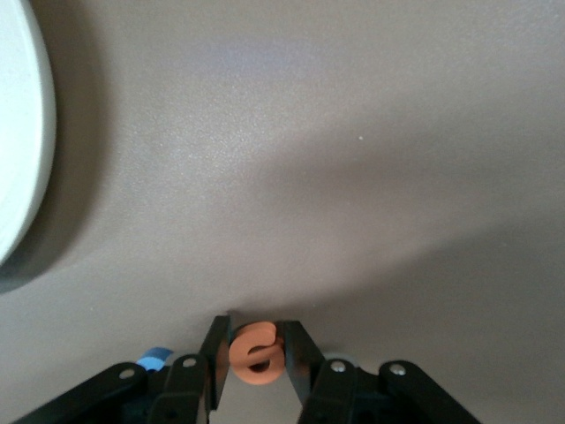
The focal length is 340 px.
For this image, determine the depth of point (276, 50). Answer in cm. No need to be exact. 14 cm
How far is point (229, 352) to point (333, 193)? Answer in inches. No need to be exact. 3 in
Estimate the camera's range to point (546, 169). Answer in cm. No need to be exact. 14 cm
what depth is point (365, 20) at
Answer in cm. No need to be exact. 14 cm
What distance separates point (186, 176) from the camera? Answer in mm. 155 mm
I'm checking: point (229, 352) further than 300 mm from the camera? No
